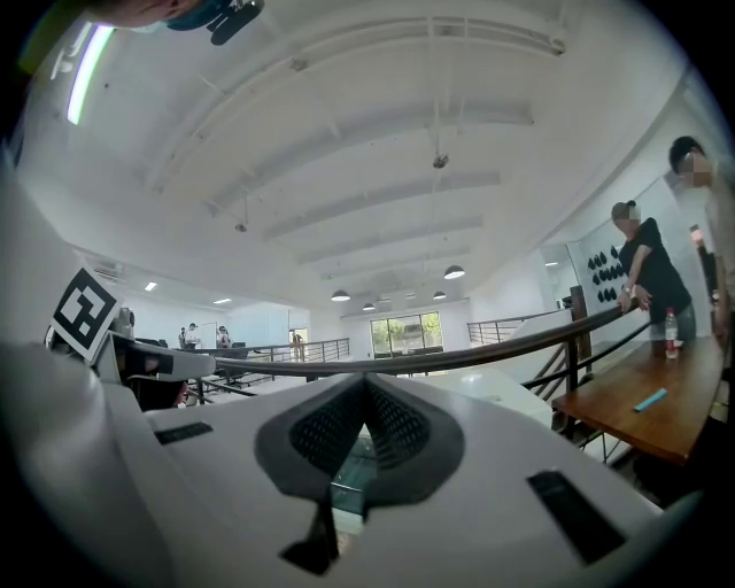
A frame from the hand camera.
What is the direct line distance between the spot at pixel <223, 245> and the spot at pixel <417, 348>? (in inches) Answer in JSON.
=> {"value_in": 267.7}
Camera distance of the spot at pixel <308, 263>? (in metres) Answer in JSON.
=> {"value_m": 5.070}
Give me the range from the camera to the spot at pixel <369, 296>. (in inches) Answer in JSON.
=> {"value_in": 269.2}
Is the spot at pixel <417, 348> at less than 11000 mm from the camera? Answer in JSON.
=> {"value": true}
